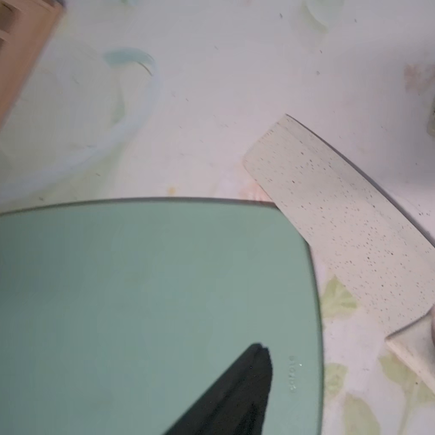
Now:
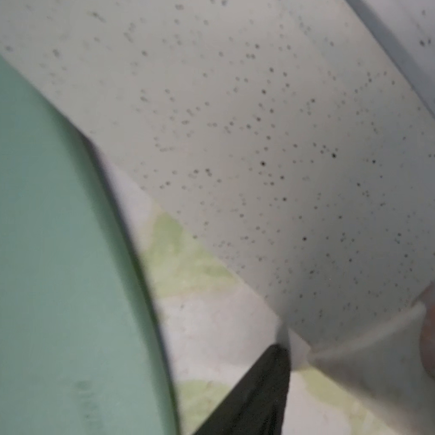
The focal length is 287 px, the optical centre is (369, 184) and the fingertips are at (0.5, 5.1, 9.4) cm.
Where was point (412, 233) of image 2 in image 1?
[422, 282]
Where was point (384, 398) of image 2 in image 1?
[417, 356]
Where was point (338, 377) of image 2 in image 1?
[397, 346]
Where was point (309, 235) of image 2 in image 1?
[384, 284]
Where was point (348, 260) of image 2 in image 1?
[399, 294]
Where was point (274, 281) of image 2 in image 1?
[371, 303]
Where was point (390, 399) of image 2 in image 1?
[420, 357]
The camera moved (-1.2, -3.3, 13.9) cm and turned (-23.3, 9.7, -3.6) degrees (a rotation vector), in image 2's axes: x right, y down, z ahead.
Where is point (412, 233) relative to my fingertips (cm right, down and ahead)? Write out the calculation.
Match in image 1: (422, 282)
Lens distortion: small, but non-square pixels can throw off triangulation
Estimated depth ≈ 8.7 cm
Right of the camera = (x - centre x) × depth / focal length = (412 - 369) × 8.7 / 287 = 1.3 cm
Down from the camera = (y - centre y) × depth / focal length = (233 - 184) × 8.7 / 287 = 1.5 cm
Offset = (right, down, depth) - fingertips = (1.3, 1.5, 8.7) - (0.5, 5.1, 9.4) = (0.8, -3.6, -0.7) cm
Between the fingers? no
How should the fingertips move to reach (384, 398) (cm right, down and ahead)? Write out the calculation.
Match in image 1: (417, 356)
Lens distortion: small
Corrected for the turn = (417, 356) rotated by (23.3, -9.7, 3.6) degrees = (358, 222)
Disparity in y = 222 - 398 = -176 px
Pixels from centre = 222 - 184 = 38 px
Depth = (focal length × move down - pixels from centre × move ahead) / disparity = (287 × (-3.3) - 38 × 13.9) / (-176) = (-947.1 - 528.2) / (-176) = -1475.3 / (-176) = 8.4 cm
Right of the camera ≈ 0.4 cm
Down from the camera ≈ 5.9 cm
Offset = (right, down, depth) - fingertips = (0.4, 5.9, 8.4) - (0.5, 5.1, 9.4) = (-0.1, 0.8, -1.0) cm
Between the fingers? yes
